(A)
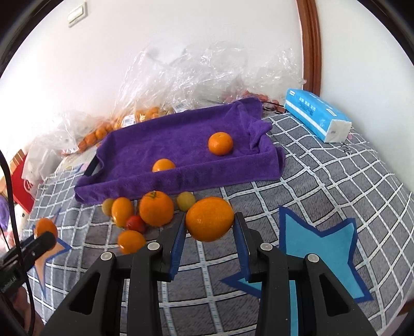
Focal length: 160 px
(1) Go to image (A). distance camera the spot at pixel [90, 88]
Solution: 37.4 cm.
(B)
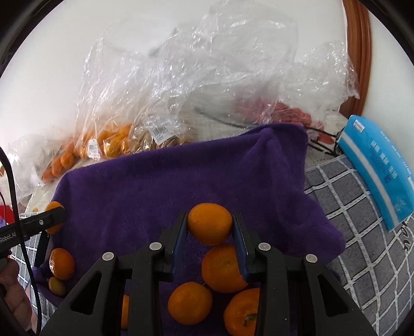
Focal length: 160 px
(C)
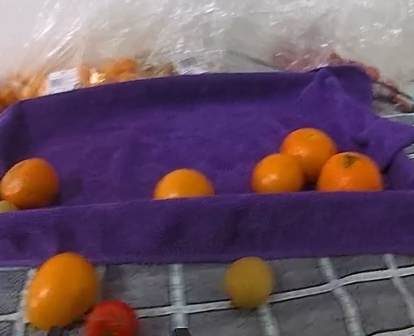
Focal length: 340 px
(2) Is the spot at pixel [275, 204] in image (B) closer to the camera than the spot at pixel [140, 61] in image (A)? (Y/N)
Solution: Y.
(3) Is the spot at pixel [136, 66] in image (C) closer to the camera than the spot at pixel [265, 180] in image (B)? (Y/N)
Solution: N.
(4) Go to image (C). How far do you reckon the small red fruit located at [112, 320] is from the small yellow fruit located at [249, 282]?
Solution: 6.4 cm.
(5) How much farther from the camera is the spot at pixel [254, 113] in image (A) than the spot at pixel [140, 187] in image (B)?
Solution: 14.8 cm.
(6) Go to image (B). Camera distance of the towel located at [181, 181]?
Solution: 18.5 cm.
